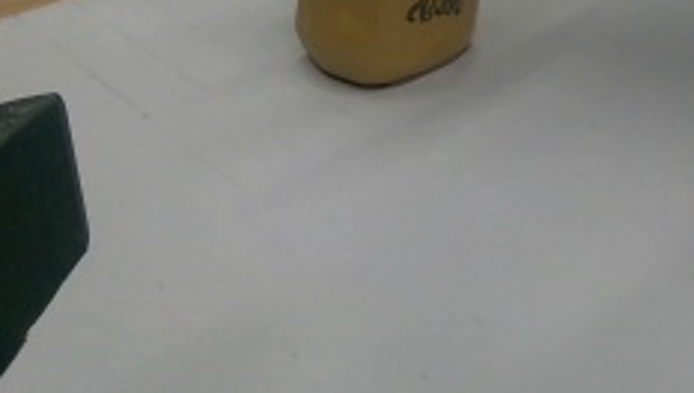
<question>Let me know the depth of the surface at column 588, row 326. Report lengths in centimetres. Don't use digits.</question>
<answer>eighteen centimetres</answer>
<question>Camera distance of the surface at column 537, row 102 in centimetres? Don't use digits.</question>
<answer>twenty-six centimetres</answer>
<question>Could you tell me how far apart the surface at column 90, row 4 and the surface at column 260, row 388 really are in centimetres? Don't use digits.</question>
<answer>twenty-nine centimetres</answer>
<question>Given the surface at column 90, row 4 and the surface at column 561, row 135, return the one farther from the camera.</question>
<answer>the surface at column 90, row 4</answer>
<question>How far does the camera sit from the surface at column 260, row 388 in centimetres? Don't use digits.</question>
<answer>seventeen centimetres</answer>
<question>The surface at column 165, row 388 is how far from the camera in centimetres? Don't use digits.</question>
<answer>seventeen centimetres</answer>
<question>What is the depth value of the surface at column 528, row 162 in centimetres? Don't use digits.</question>
<answer>twenty-three centimetres</answer>
<question>What's the straight distance from the surface at column 165, row 388 over to the surface at column 537, row 102 in centimetres? Don't use digits.</question>
<answer>eighteen centimetres</answer>
